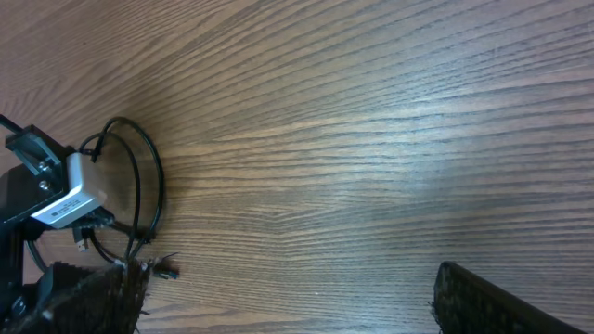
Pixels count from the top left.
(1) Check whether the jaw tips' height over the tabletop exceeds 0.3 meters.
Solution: Nope
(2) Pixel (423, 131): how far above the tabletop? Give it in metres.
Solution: 0.00
